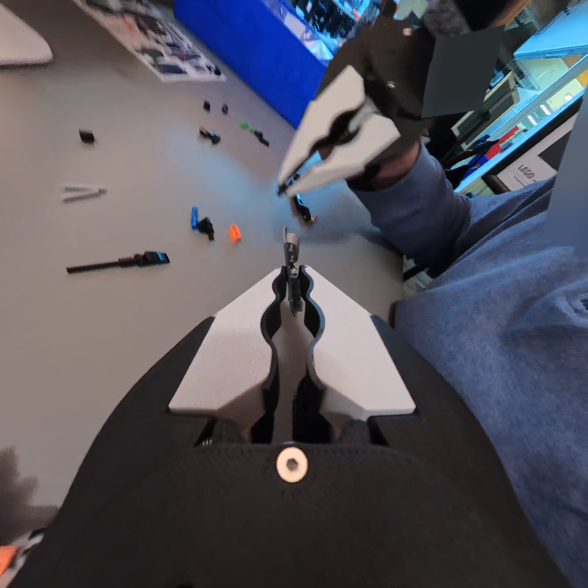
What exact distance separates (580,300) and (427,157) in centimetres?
20.9

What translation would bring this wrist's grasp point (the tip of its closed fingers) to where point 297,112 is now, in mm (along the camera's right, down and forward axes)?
(7, -313, 296)

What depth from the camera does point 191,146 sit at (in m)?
0.272

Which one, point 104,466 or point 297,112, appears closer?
point 104,466

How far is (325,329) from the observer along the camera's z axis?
88mm

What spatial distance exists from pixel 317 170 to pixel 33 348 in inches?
7.95

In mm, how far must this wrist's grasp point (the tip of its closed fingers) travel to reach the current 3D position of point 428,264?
428

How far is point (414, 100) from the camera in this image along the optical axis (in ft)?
0.634

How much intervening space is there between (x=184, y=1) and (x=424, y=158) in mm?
453

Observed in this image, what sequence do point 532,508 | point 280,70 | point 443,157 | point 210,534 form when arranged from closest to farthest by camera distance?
1. point 210,534
2. point 532,508
3. point 280,70
4. point 443,157

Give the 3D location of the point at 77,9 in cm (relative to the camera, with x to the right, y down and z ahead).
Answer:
(-24.2, -31.7, 27.5)

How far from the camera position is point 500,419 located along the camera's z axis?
17.7cm

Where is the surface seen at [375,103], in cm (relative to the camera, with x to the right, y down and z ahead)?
(6.7, -15.8, 20.4)

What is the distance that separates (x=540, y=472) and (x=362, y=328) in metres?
0.174

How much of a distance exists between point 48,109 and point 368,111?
0.256 metres

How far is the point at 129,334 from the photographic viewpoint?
15.2 centimetres

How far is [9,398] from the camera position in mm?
112

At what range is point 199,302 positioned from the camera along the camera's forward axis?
0.188 metres

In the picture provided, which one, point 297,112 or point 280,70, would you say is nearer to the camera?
point 280,70

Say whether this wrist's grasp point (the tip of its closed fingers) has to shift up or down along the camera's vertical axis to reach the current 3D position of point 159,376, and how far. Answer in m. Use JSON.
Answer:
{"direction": "down", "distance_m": 0.039}

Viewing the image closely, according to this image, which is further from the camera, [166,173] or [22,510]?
[166,173]

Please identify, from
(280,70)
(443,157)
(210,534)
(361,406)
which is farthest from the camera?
(443,157)

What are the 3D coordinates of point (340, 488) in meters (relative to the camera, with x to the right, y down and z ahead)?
(0.009, 0.036, 0.046)

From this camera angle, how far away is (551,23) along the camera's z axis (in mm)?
4436

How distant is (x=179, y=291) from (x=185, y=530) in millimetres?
163

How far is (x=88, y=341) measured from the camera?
0.138m

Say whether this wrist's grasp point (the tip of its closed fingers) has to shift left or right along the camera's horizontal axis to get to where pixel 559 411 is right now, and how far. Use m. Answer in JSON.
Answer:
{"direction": "right", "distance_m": 0.171}
